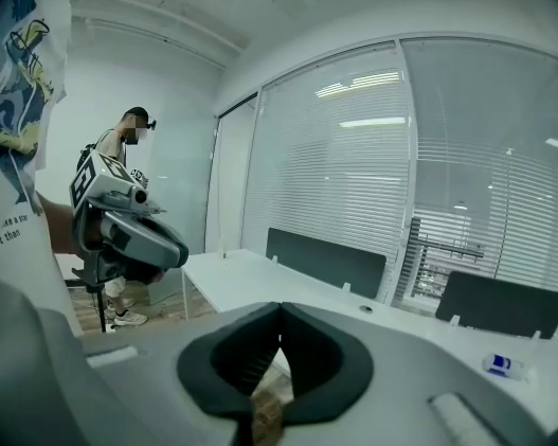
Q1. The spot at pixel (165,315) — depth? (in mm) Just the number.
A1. 1244

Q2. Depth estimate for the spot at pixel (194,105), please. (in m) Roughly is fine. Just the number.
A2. 1.82

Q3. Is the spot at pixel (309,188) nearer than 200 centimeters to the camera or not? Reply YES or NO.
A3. YES

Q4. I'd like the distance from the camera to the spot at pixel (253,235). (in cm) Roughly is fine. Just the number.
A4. 133

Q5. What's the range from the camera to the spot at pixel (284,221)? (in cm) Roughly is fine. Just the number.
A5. 111

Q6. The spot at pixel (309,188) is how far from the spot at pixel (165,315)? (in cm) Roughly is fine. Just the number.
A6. 174

